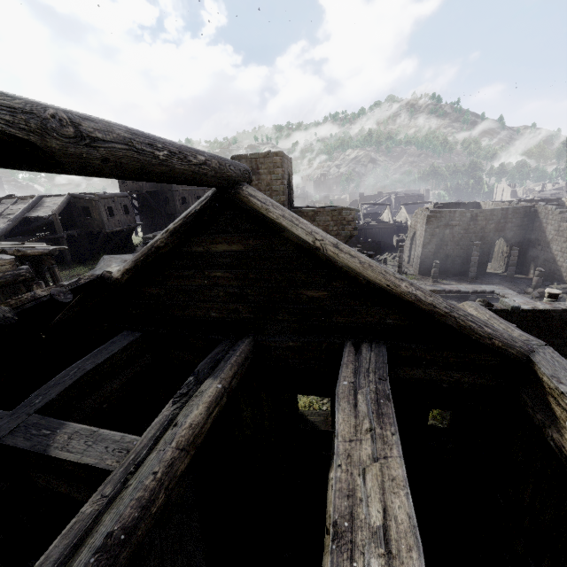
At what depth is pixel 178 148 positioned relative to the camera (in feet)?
9.88

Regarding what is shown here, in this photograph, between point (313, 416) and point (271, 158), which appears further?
point (271, 158)

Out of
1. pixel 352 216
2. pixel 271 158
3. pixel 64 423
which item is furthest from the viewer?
pixel 352 216

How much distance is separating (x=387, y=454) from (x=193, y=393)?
8.01 feet

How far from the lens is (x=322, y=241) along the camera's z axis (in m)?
4.21

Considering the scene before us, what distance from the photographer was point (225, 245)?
4711mm

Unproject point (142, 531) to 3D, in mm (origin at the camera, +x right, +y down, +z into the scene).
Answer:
(-1169, 2049, 2346)

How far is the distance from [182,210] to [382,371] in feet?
114

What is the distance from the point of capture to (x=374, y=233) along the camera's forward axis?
45.8 meters

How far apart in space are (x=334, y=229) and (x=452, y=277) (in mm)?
15010

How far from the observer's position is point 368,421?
9.66ft

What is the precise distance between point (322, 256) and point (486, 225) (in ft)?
107

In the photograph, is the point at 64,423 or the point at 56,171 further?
the point at 64,423

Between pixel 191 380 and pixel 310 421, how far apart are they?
297 centimetres

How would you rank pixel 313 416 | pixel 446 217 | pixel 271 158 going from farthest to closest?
pixel 446 217
pixel 271 158
pixel 313 416

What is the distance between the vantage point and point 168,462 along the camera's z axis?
2781mm

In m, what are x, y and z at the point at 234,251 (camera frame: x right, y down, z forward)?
(-0.82, -0.54, 4.70)

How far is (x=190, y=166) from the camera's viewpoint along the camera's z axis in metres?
3.17

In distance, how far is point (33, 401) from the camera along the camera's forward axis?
3.64 metres

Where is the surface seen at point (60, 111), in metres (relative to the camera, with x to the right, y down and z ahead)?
(-1.51, -1.17, 1.92)

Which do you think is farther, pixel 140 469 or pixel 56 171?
pixel 140 469

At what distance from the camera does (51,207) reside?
22.8m

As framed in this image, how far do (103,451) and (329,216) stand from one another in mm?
23200
